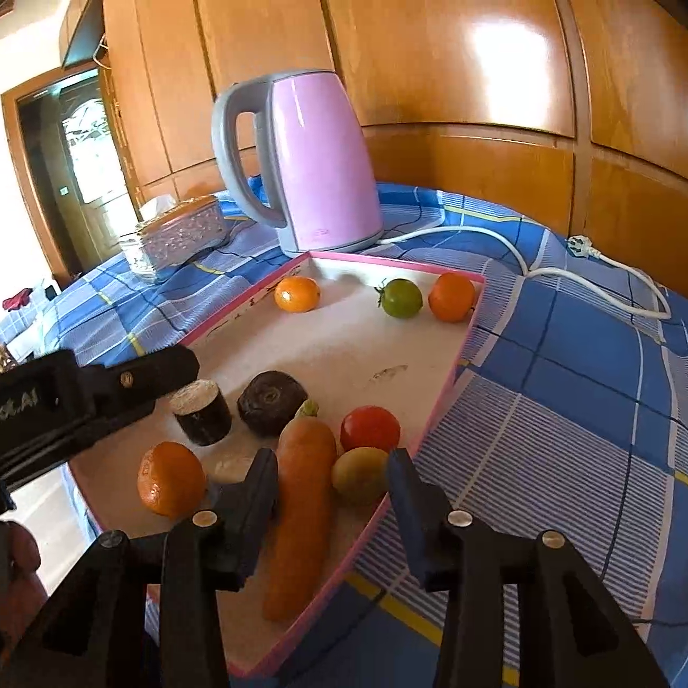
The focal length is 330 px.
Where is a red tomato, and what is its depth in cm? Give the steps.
Pixel: (370, 429)
Opposite edges: (340, 428), (400, 429)
Apparent size = sqrt((400 - 340)^2 + (429 - 428)^2) = 60 px
True size ≈ 3.0 cm
Distance = focal length * true size / apparent size = 330 * 3.0 / 60 = 16.5 cm
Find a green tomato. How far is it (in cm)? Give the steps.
Pixel: (402, 298)
Opposite edges: (379, 298), (423, 298)
Apparent size = 423 - 379 = 44 px
True size ≈ 3.4 cm
Distance = focal length * true size / apparent size = 330 * 3.4 / 44 = 25.5 cm
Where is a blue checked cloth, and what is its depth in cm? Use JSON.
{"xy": [603, 381], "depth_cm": 18.2}
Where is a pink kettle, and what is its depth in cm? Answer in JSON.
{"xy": [317, 164], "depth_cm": 30.9}
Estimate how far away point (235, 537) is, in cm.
7.0
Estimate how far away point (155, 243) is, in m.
0.431
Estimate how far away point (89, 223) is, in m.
2.834
